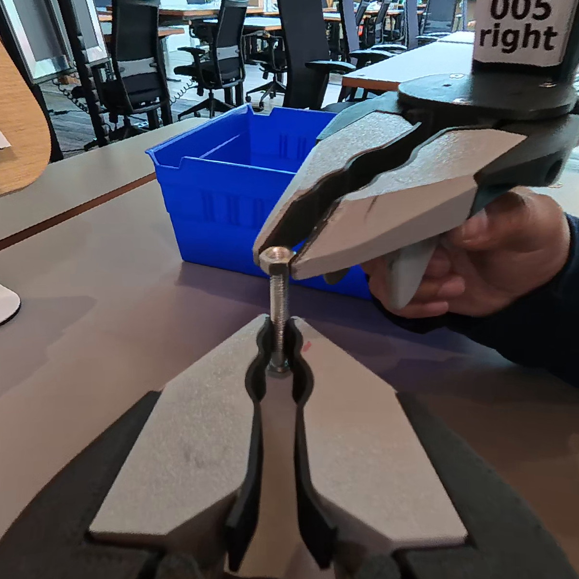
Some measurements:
What's the camera's distance to the spot at pixel [375, 490]? Report lengths in centimeters.
~6.7 centimetres
What's the camera's distance to the spot at pixel [550, 234]? Report lengths in centimeters.
~19.3 centimetres
What's the camera's distance to the spot at pixel [90, 242]? Report lengths in centimeters.
~42.3 centimetres
What's the camera's distance to the spot at pixel [246, 210]? Report lengths in centimeters.
~33.6 centimetres
What's the camera's distance to the spot at pixel [542, 431]? Report lengths in centimeters.
~23.6 centimetres
